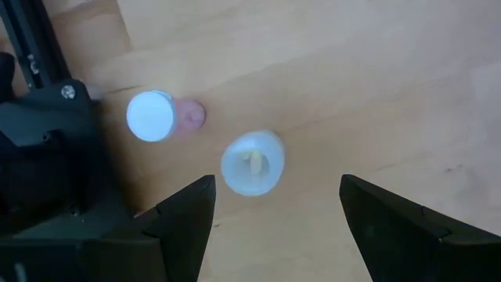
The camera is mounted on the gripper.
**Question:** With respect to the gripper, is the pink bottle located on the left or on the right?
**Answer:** Left.

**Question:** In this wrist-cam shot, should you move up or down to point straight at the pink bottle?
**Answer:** Up.

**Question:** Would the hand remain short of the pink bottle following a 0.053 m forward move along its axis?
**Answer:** No.

